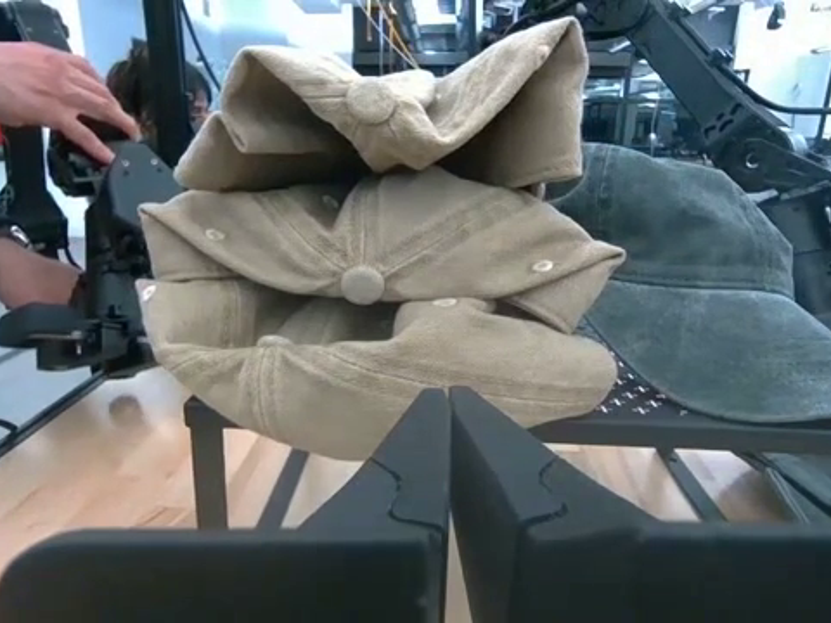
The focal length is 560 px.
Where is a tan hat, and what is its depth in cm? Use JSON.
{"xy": [367, 120], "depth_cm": 18.7}
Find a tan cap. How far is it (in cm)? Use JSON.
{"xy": [309, 366], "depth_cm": 19.2}
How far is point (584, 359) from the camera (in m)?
0.210
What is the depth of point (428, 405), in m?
0.095
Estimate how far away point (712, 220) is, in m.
0.284
